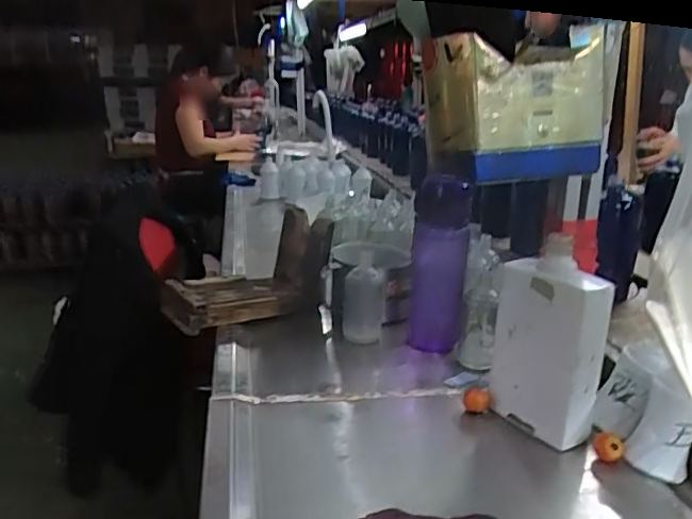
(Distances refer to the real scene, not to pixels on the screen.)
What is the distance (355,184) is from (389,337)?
909 millimetres

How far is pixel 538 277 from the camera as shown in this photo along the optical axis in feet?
2.029

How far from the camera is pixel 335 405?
702 millimetres

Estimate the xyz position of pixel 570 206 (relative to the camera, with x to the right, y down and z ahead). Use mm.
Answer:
(239, -56, 662)

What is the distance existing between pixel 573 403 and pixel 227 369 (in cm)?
43.7

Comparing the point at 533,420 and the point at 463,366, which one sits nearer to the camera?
the point at 533,420

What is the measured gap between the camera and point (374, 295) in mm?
865

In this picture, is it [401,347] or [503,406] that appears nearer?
[503,406]

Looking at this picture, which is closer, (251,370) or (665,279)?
(665,279)

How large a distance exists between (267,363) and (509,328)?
0.374 m

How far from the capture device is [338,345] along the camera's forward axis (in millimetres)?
849

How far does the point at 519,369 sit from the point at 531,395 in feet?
0.095

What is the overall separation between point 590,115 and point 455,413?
13.49 inches

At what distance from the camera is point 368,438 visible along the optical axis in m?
0.671

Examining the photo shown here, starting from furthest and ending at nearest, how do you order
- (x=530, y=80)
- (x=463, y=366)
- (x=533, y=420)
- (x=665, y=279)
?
(x=463, y=366), (x=533, y=420), (x=530, y=80), (x=665, y=279)

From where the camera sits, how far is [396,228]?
117.3cm

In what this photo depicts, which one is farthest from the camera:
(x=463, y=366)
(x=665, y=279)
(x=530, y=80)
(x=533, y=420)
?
(x=463, y=366)

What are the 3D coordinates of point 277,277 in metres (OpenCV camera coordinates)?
(-0.113, 0.029, 1.015)

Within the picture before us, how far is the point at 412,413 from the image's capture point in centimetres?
70.4

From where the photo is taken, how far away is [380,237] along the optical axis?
3.729 ft

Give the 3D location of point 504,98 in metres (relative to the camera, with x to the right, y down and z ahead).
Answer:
(0.151, -0.154, 0.592)

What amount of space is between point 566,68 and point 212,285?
0.601 m

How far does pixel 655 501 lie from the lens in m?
0.590
